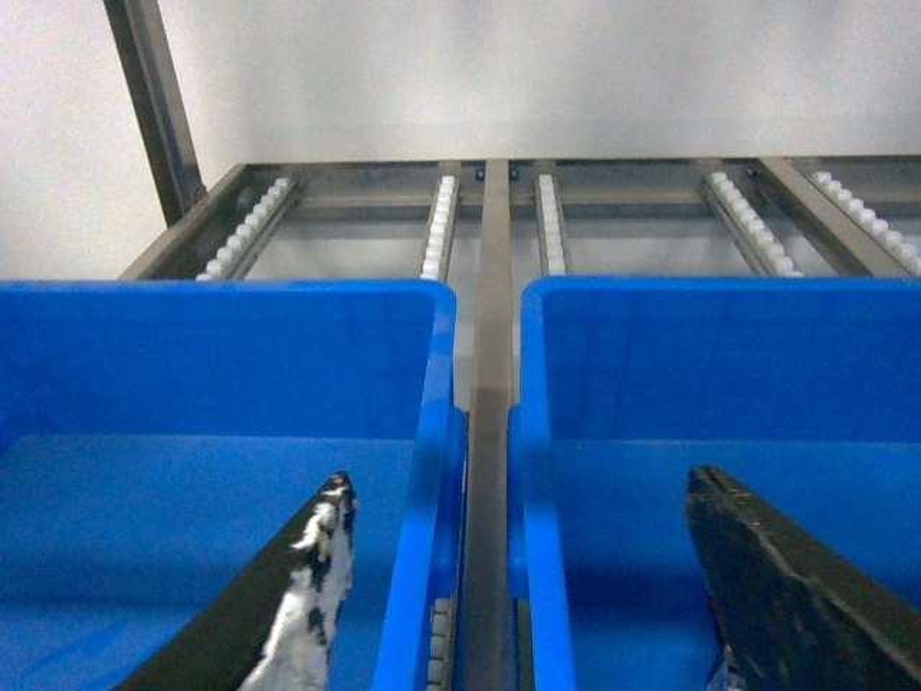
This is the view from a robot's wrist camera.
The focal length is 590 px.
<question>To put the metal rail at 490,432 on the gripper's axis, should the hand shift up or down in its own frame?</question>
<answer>Go down.</answer>
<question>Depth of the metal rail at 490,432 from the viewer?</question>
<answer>The metal rail at 490,432 sits about 19.2 in away.</answer>
